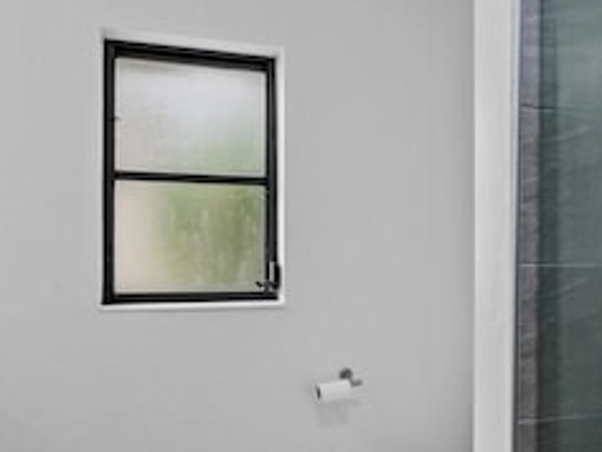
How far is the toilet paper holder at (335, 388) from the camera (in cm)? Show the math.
Edge pixels: (317, 400), (359, 377)
Real size ~ 17.4 cm
Size in the image = sqrt((359 - 317)**2 + (400 - 377)**2) = 48 px
Focal length ~ 660 px
Distance = focal length * real size / size in the image = 660 * 17.4 / 48 = 239.2 cm
